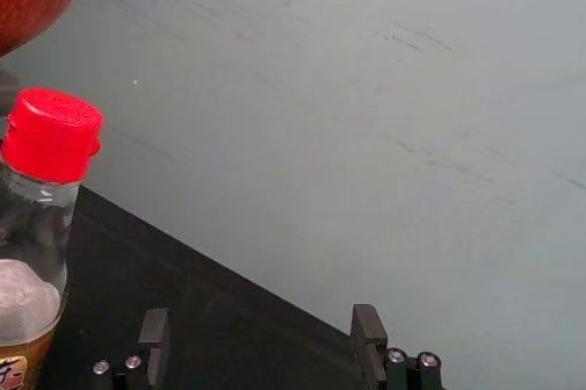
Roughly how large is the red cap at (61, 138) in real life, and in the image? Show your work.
Real size ≈ 3.0 cm
Endpoints: (9, 126), (99, 147)
Apparent size = √((99 − 9)² + (147 − 126)²) = 92 px
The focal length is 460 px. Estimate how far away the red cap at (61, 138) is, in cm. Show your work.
Depth = focal length × real size ÷ apparent size = 460 × 3.0 ÷ 92 = 15.0 cm
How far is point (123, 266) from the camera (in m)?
0.367
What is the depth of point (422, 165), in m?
0.654
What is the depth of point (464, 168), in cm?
63.8
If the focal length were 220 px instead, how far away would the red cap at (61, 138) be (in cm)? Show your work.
Depth = focal length × real size ÷ apparent size = 220 × 3.0 ÷ 92 = 7.2 cm
